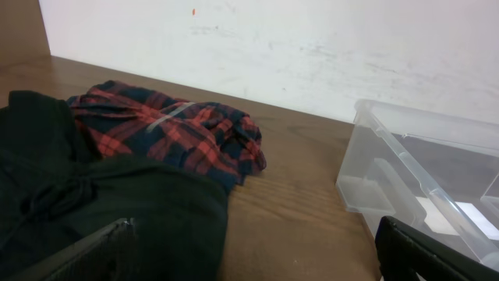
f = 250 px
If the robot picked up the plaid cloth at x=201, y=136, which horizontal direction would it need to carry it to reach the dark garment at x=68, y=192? left
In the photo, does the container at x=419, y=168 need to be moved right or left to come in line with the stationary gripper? left
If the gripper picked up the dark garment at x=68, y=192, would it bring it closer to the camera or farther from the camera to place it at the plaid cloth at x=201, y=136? farther
